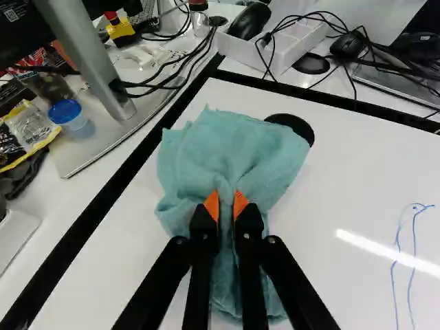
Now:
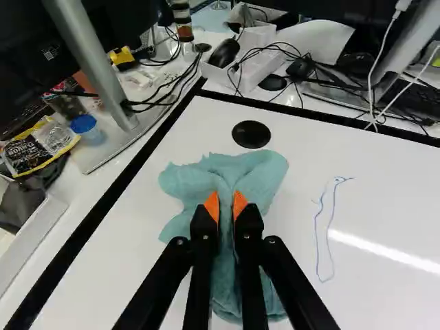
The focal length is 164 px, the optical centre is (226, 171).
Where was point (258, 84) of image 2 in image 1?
[293, 65]
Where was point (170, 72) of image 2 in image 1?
[177, 49]
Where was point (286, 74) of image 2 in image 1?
[329, 53]
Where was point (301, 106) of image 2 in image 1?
[352, 97]
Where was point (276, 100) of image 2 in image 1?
[317, 86]
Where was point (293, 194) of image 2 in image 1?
[356, 230]
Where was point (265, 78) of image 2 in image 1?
[300, 58]
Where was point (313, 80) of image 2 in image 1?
[367, 63]
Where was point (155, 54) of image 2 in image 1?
[159, 27]
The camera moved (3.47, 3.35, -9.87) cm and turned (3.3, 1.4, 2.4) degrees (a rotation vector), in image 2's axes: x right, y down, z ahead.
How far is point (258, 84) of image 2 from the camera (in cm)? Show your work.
Match in image 1: (293, 65)
Lens distortion: small
Without the rotation = (293, 65) rotated by (-3.3, -1.4, -2.4) degrees = (282, 76)
Shift in x = 282 − 258 = 24 px
Pixels from centre = 282 − 226 = 56 px
Depth = (focal length × move right − pixels from centre × move ahead) ÷ shift = (164 × 3.47 − 56 × (-9.87)) ÷ 24 = (569.08 − (-552.72)) ÷ 24 = 1121.8 ÷ 24 = 46.7 cm
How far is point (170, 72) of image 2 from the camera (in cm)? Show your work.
Match in image 1: (177, 49)
Lens distortion: small
Without the rotation = (177, 49) rotated by (-3.3, -1.4, -2.4) degrees = (170, 64)
Shift in y = 64 − 72 = -8 px, too small to triangulate
Estimated depth ≈ 61.5 cm
